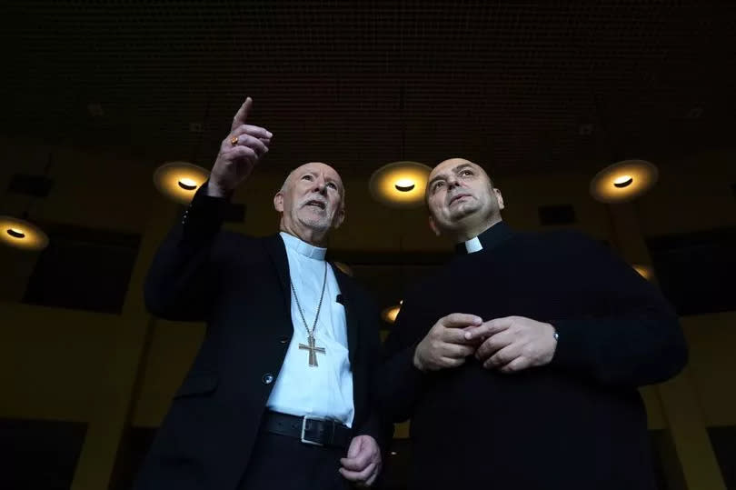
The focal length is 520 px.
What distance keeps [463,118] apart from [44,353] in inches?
221

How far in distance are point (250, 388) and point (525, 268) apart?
2.51ft

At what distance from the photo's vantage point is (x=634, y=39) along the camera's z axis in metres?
4.95

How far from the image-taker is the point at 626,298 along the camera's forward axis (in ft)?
4.01

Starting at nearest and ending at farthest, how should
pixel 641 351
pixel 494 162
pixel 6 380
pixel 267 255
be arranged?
pixel 641 351 < pixel 267 255 < pixel 6 380 < pixel 494 162

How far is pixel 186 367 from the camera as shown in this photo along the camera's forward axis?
6230 mm

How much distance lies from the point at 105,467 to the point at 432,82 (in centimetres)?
522

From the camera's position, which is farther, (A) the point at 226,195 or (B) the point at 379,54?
(B) the point at 379,54

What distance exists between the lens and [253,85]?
18.1 ft

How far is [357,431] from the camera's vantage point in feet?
4.62

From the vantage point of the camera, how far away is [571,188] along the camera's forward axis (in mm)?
7520

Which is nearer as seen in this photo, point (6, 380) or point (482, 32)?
point (482, 32)

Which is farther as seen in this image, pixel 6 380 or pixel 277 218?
pixel 277 218

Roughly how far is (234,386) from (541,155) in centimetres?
633

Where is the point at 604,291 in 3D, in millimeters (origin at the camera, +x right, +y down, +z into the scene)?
(576, 113, 1256)

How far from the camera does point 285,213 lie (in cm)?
191

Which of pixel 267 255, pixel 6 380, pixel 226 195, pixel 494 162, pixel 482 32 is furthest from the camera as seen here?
pixel 494 162

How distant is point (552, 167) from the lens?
7.22 metres

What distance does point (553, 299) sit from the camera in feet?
4.15

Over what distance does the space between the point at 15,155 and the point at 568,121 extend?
718cm

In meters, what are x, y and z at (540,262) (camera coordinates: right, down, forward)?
(0.45, 0.05, 1.36)

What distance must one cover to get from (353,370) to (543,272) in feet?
2.00

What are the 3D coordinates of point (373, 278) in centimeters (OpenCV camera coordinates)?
(9, 48, 744)
